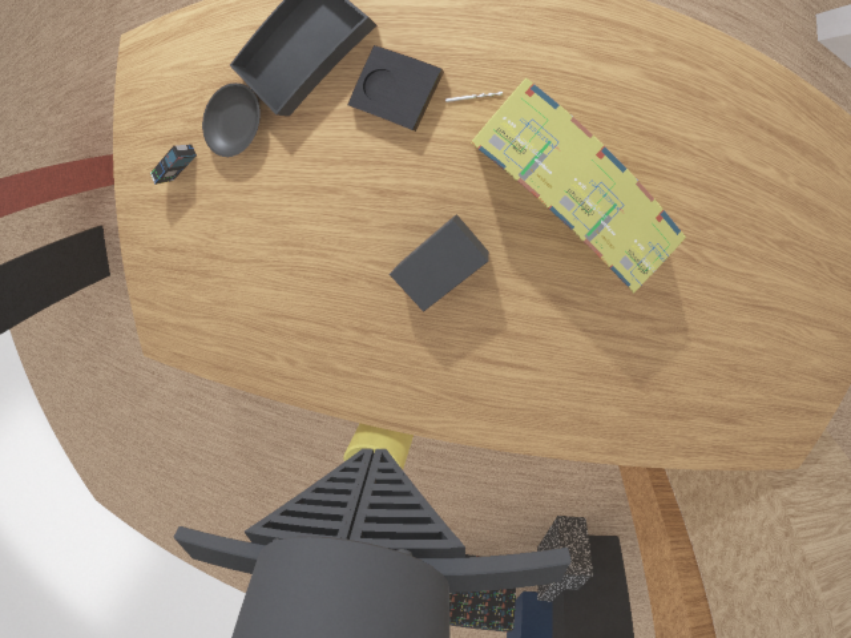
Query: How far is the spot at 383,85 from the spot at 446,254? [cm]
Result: 18
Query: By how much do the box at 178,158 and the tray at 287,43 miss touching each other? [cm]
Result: 12
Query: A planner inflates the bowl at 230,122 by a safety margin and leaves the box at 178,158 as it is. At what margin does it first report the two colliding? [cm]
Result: 4
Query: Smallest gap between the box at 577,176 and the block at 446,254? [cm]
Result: 6
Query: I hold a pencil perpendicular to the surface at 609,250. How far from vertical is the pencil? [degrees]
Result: 0
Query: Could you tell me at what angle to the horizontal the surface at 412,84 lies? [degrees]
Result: 0
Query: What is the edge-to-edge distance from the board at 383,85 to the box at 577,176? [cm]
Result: 6
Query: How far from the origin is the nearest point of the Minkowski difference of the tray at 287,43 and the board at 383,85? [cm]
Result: 2
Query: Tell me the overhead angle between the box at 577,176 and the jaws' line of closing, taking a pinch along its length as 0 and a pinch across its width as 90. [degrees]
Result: 41
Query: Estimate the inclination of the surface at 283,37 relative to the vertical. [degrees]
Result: 90
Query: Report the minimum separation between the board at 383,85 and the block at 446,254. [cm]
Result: 9
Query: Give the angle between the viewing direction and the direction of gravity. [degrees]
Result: 27
